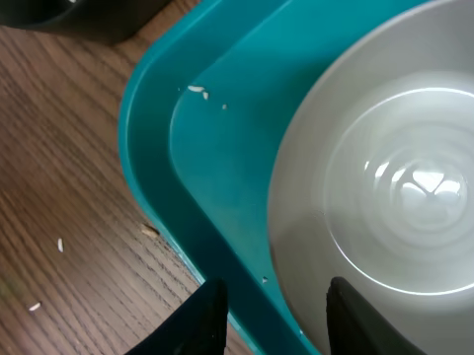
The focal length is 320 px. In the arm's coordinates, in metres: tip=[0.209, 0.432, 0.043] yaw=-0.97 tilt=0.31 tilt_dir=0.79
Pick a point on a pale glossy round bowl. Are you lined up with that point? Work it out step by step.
Pale glossy round bowl: pixel (427, 187)
Spot straight below the gripper: (282, 243)
Offset right in the picture: about 0.058 m
Offset up in the picture: about 0.027 m
Picture right, in the arm's axes = (cos(yaw), sin(yaw)) = (cos(-0.97), sin(-0.97)) = (0.565, -0.825)
Picture up, in the arm's axes = (-sin(yaw), cos(yaw)) = (0.825, 0.565)
Move = offset right * picture right + offset up * picture up = 0.058 * (0.565, -0.825) + 0.027 * (0.825, 0.565) = (0.055, -0.033) m
New position = tip + move = (0.209, 0.432) + (0.055, -0.033) = (0.264, 0.399) m
Distance to move = sqrt(0.055^2 + (-0.033)^2) = 0.064 m
Lined up (within 0.02 m)? 0.064 >= 0.02, so no
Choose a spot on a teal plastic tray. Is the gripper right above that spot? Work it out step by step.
Teal plastic tray: pixel (220, 128)
Spot straight below the gripper: (282, 243)
Offset right in the picture: about -0.028 m
Offset up in the picture: about 0.049 m
Picture right, in the arm's axes = (cos(yaw), sin(yaw)) = (cos(-0.97), sin(-0.97)) = (0.565, -0.825)
Picture up, in the arm's axes = (-sin(yaw), cos(yaw)) = (0.825, 0.565)
Move = offset right * picture right + offset up * picture up = -0.028 * (0.565, -0.825) + 0.049 * (0.825, 0.565) = (0.025, 0.051) m
New position = tip + move = (0.209, 0.432) + (0.025, 0.051) = (0.234, 0.483) m
Distance to move = sqrt(0.025^2 + 0.051^2) = 0.057 m
Lined up (within 0.02 m)? 0.057 >= 0.02, so no
